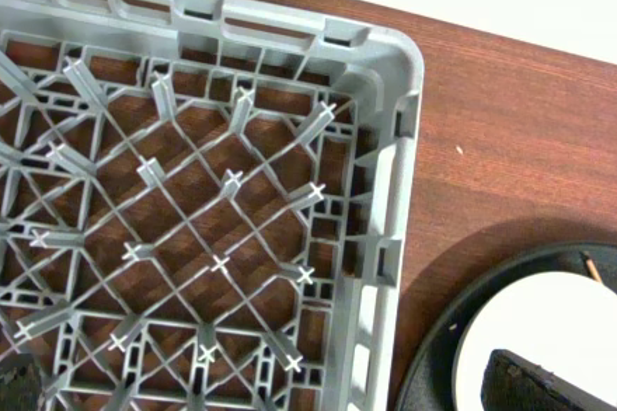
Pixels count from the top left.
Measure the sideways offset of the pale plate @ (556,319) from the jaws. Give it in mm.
Probably 252 millimeters to the right.
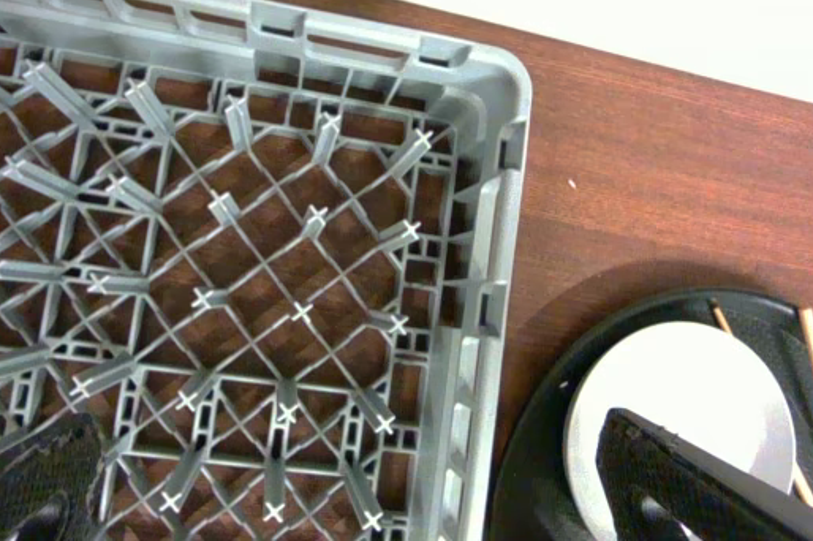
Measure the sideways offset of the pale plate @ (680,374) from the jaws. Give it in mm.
Probably 252 millimeters to the right.
